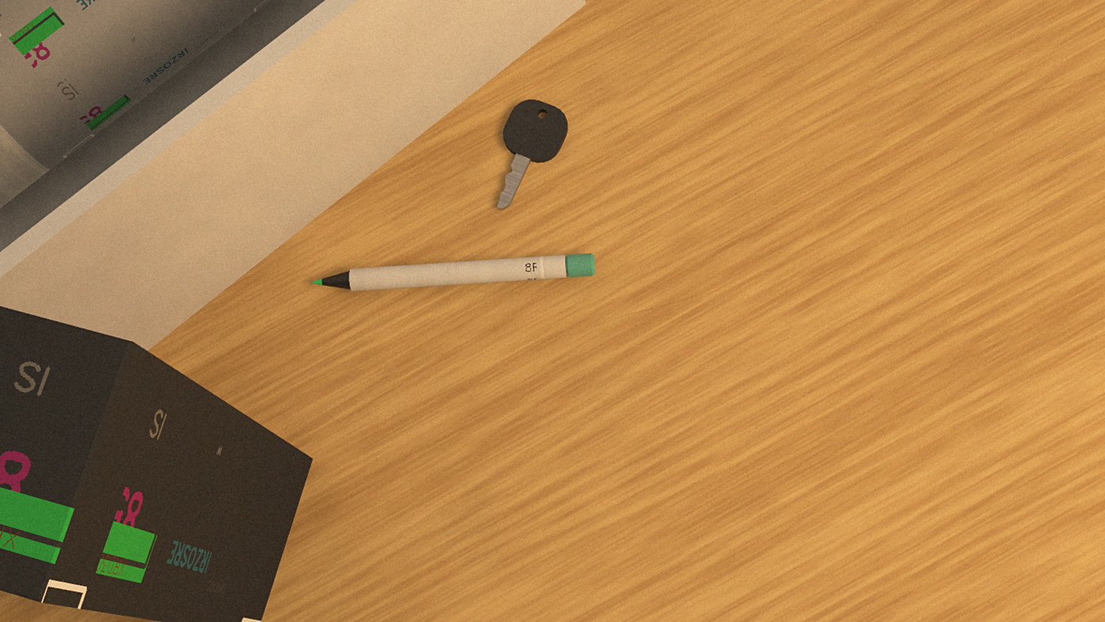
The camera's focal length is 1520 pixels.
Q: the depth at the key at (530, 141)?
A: 599 millimetres
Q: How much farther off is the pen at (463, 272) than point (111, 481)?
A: 182 millimetres
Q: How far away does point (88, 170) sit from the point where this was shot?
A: 614 millimetres
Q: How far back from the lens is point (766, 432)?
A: 566 millimetres
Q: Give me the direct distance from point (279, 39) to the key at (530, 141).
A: 136 millimetres
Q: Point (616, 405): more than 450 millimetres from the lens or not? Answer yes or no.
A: Yes
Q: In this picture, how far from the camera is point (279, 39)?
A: 491 millimetres
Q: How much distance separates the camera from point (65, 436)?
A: 386 millimetres
